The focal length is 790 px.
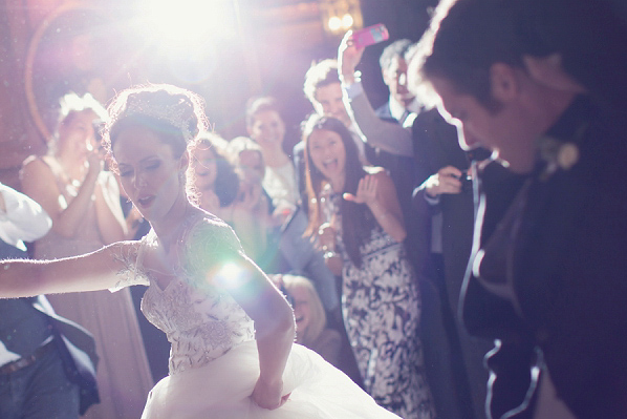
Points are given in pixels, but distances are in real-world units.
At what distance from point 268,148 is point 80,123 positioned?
143 cm

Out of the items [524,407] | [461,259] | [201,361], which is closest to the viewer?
[524,407]

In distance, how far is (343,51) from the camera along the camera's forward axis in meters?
3.56

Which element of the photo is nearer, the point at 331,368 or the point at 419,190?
the point at 331,368

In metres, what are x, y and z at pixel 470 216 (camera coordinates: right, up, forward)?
(0.62, -0.03, 3.21)

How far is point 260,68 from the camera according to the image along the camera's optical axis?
21.1 feet

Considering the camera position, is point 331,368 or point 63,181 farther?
point 63,181

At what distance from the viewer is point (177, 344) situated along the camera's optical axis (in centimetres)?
197

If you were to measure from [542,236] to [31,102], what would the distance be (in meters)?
5.00

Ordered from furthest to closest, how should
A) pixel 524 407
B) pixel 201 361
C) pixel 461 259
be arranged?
pixel 461 259, pixel 201 361, pixel 524 407

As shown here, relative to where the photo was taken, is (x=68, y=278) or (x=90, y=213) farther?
(x=90, y=213)

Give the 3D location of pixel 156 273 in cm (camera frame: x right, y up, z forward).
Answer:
(-40, -17, 202)

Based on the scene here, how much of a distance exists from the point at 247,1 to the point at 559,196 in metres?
5.59

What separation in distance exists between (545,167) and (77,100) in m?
2.91

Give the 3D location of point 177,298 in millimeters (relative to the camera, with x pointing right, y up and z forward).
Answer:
(-338, -221, 1946)

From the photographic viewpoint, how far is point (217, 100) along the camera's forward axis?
6272 millimetres

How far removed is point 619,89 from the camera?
100cm

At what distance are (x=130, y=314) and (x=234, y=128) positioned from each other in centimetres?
306

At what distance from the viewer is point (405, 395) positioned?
10.7 feet

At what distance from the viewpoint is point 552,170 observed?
1.02 metres

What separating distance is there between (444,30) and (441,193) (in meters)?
2.17

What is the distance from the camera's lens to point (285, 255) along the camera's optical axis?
377 centimetres

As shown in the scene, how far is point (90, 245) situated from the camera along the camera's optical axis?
3.38 meters
